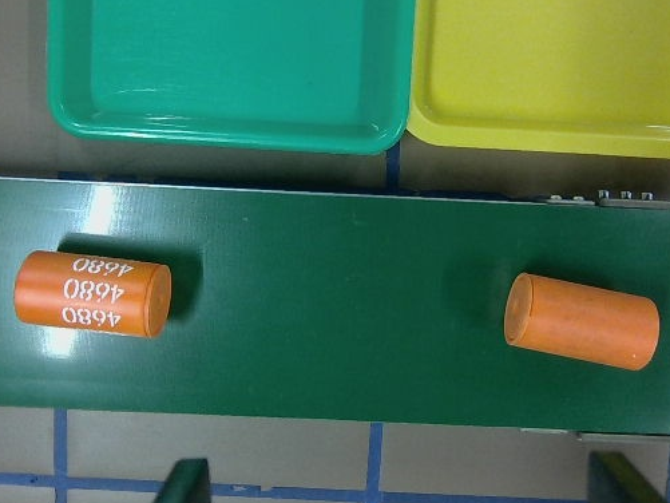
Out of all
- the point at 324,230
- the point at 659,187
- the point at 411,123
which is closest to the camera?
the point at 324,230

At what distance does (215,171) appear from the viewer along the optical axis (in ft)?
1.525

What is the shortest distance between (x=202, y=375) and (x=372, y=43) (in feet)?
0.847

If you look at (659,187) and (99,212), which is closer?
(99,212)

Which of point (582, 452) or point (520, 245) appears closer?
point (520, 245)

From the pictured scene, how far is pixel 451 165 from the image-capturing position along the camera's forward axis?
46.2 centimetres

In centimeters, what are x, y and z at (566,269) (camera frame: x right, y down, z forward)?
(15.2, 1.2, 40.5)

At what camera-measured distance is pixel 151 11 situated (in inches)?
17.64

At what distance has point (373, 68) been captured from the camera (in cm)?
44.1

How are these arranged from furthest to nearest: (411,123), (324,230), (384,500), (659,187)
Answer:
(384,500) > (659,187) > (411,123) > (324,230)

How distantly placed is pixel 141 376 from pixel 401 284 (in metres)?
0.184

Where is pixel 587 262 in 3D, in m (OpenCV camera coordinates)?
(0.165, 0.007, 0.404)

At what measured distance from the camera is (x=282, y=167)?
46.3 cm

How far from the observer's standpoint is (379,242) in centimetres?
40.2

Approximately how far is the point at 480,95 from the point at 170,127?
22.4 centimetres

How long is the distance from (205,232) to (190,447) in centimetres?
18.9

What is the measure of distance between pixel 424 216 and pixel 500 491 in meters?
0.242

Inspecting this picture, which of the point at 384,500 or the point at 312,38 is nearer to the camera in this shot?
the point at 312,38

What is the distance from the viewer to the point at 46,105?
46.1cm

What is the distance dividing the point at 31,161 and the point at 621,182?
17.34 inches

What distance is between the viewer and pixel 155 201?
0.403 metres

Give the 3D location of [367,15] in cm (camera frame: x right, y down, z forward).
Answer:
(2.3, -16.8, 44.2)

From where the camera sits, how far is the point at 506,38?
0.447m
